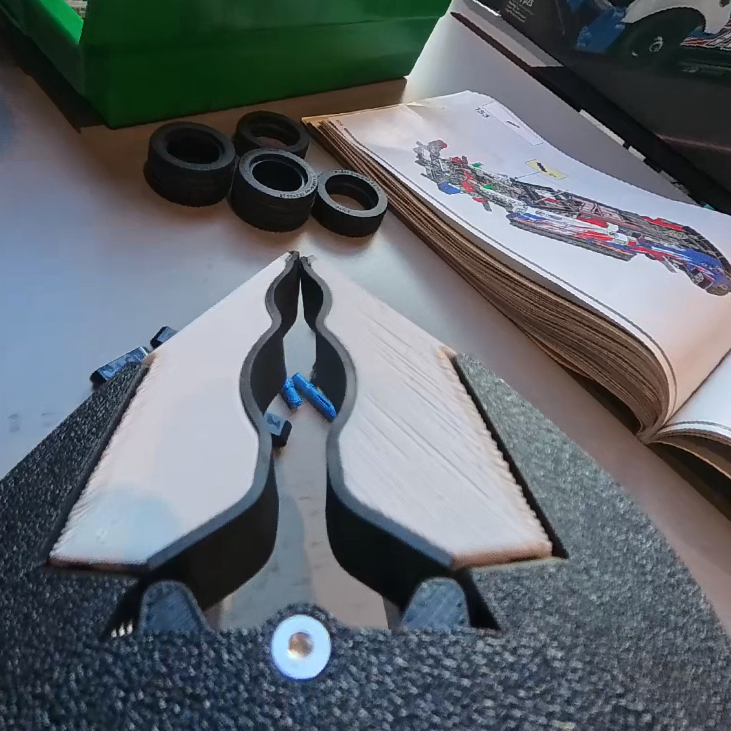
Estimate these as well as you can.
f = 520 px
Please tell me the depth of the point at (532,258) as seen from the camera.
Roughly 26.9 centimetres from the viewpoint.
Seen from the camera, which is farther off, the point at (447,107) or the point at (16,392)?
That's the point at (447,107).
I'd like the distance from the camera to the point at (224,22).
About 25.3 centimetres.
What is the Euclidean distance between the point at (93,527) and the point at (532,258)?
The distance is about 24.6 centimetres.
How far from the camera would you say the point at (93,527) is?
Depth: 6.6 centimetres.
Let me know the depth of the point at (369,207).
Somewhere near 29.4 centimetres.
